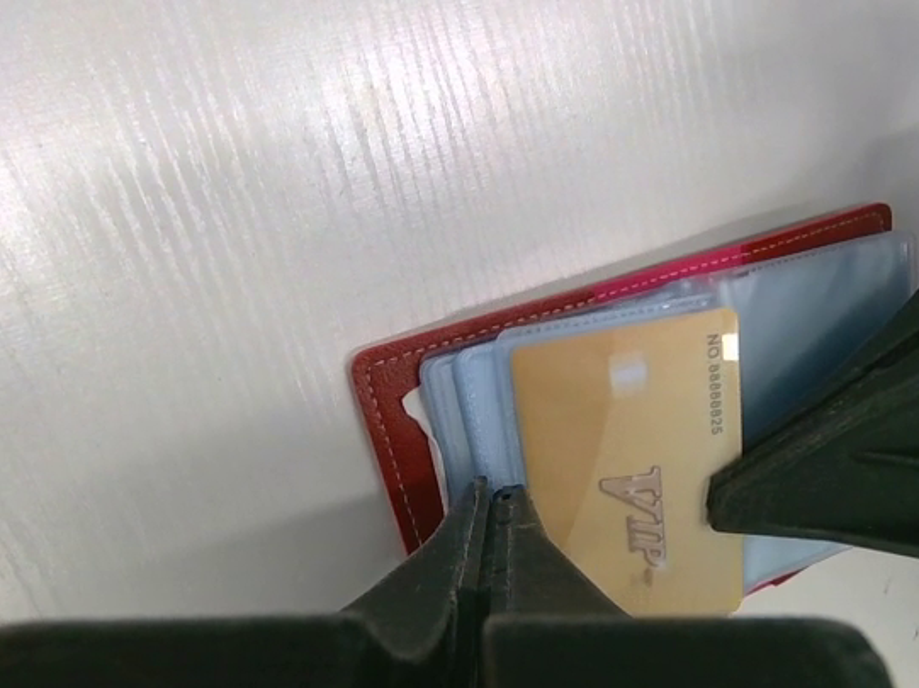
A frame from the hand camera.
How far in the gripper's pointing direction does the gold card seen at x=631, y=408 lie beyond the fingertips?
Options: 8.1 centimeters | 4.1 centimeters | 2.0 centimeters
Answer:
2.0 centimeters
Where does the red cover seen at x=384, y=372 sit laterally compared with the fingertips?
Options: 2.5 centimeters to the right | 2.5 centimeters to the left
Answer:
2.5 centimeters to the left
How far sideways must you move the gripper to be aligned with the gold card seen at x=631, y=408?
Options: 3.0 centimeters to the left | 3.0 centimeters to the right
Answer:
3.0 centimeters to the right
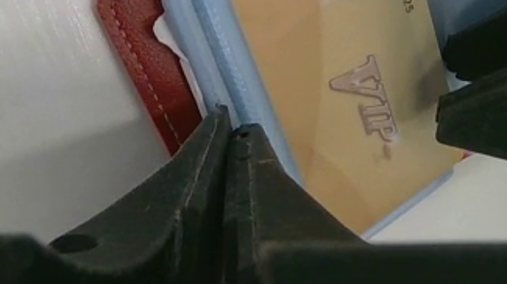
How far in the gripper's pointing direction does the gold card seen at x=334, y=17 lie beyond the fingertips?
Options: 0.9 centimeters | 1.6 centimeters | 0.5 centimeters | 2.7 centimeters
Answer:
2.7 centimeters
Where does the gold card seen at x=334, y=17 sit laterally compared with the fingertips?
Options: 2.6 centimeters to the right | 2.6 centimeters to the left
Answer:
2.6 centimeters to the right
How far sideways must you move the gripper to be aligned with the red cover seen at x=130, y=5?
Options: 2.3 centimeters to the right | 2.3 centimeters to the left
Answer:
2.3 centimeters to the left
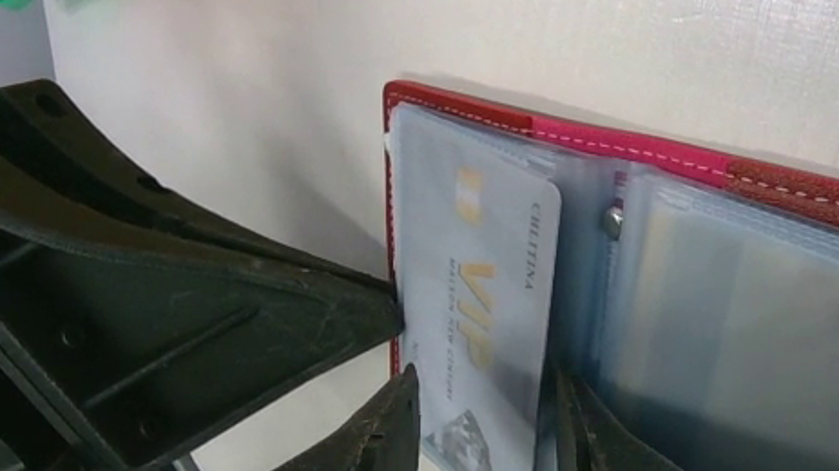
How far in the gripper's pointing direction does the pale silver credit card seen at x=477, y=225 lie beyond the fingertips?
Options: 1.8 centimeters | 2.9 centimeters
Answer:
2.9 centimeters
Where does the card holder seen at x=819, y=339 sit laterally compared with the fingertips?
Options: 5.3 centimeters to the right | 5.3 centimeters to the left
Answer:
5.3 centimeters to the right
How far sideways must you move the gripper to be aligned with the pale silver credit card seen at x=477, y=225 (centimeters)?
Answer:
0.2 centimeters to the left
